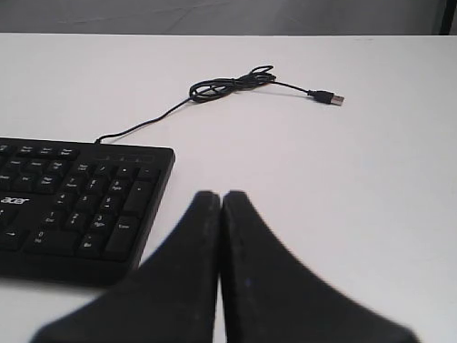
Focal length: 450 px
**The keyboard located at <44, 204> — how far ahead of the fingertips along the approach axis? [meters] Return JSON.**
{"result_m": 0.212}

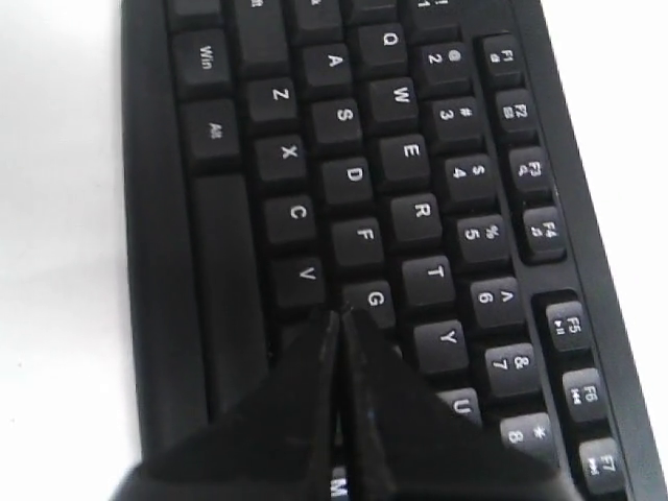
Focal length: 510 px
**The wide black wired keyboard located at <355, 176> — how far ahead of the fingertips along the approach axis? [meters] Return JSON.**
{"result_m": 0.051}

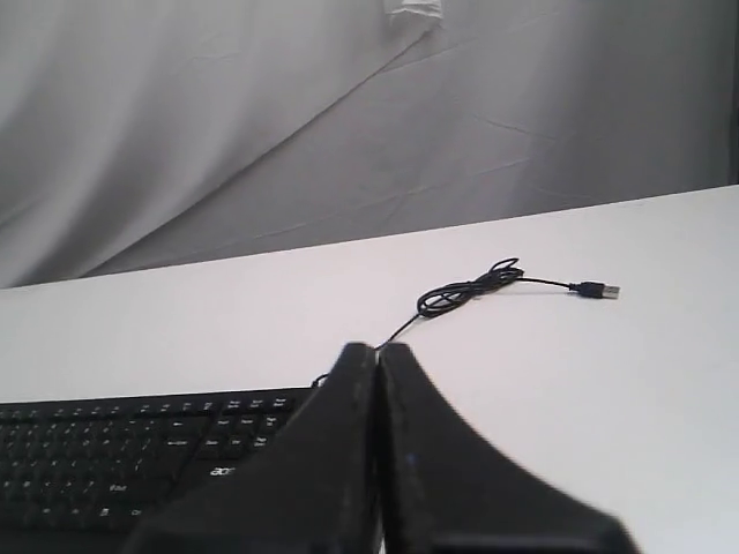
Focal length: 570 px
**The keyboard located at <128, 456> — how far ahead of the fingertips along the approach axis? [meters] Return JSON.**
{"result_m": 0.239}

